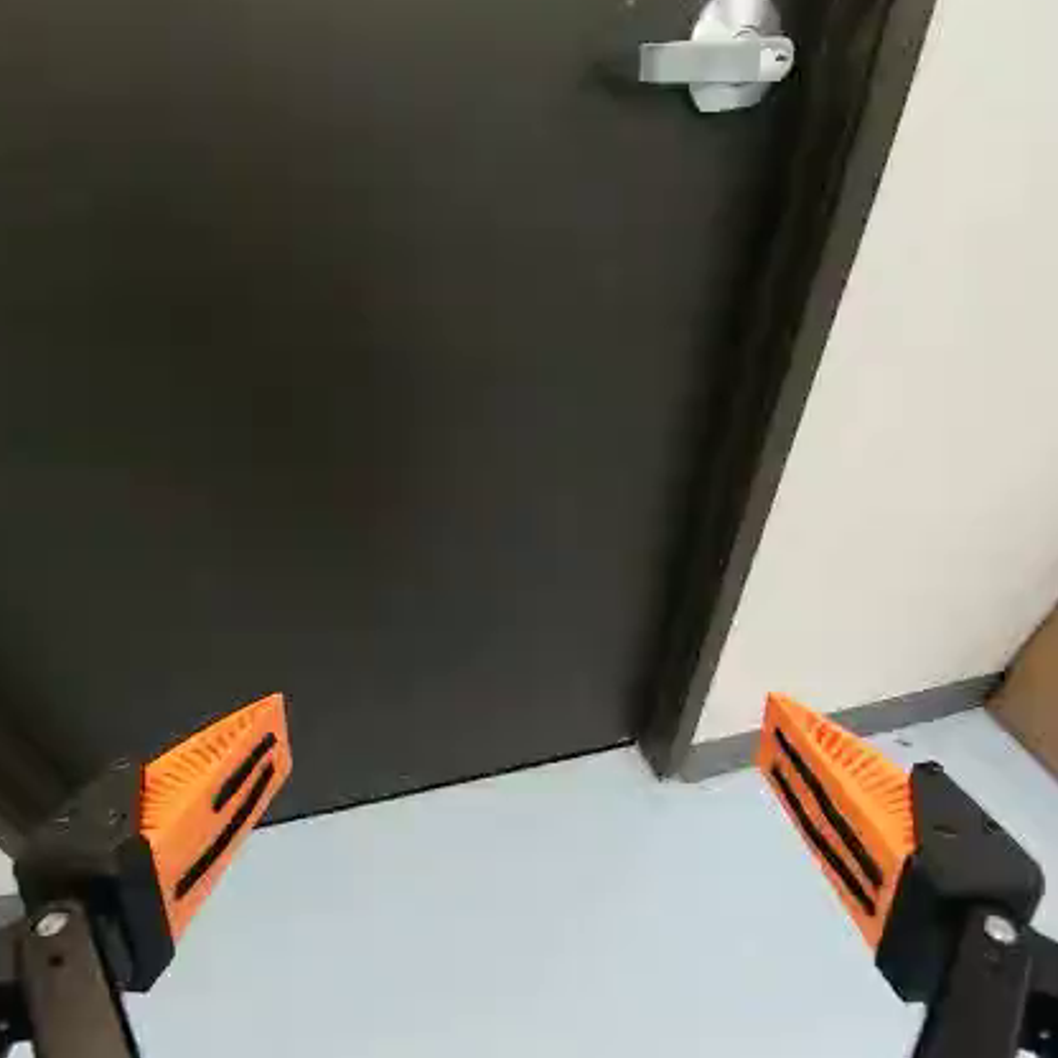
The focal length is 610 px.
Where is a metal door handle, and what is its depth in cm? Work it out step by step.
Position in the image: (736, 54)
Opposite edges: (695, 25), (748, 105)
Apparent size = √((748 − 695)² + (105 − 25)²) = 96 px
True size ≈ 7.3 cm
Depth = focal length × true size / apparent size = 610 × 7.3 / 96 = 46.4 cm
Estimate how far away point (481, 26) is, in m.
0.439
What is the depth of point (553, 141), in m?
0.496
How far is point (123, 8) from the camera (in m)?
0.392
